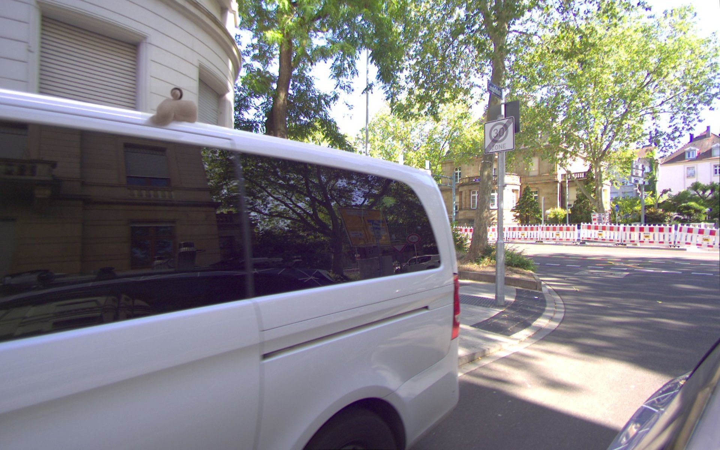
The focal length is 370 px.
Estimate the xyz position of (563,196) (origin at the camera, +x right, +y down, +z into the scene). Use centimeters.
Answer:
(2488, -279, 4437)

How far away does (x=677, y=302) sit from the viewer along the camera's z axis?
701cm

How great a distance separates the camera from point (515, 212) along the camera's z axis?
42510 millimetres

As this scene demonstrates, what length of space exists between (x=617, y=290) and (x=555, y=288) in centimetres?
124

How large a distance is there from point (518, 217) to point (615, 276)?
111ft

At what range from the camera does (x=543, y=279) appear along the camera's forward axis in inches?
372

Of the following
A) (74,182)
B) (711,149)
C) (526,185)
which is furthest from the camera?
(711,149)

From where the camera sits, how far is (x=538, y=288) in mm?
8588

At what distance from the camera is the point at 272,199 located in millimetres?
1445

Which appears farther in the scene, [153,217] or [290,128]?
[290,128]

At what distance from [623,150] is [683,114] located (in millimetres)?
6996

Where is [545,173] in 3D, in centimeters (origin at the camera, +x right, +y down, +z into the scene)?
(2322, -555, 4533)

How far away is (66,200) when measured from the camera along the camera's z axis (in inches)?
40.3

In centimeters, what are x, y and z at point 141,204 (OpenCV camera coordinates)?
(-64, -5, 112)

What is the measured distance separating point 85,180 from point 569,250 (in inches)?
809

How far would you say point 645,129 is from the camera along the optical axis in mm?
32215

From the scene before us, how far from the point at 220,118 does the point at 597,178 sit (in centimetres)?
4453

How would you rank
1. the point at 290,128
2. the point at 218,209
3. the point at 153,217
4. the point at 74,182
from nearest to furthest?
the point at 74,182 < the point at 153,217 < the point at 218,209 < the point at 290,128

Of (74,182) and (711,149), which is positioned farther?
(711,149)

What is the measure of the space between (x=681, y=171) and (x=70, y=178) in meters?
83.0

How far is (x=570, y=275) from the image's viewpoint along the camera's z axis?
1077 centimetres

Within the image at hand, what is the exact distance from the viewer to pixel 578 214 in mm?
37905

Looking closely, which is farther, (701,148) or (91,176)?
(701,148)
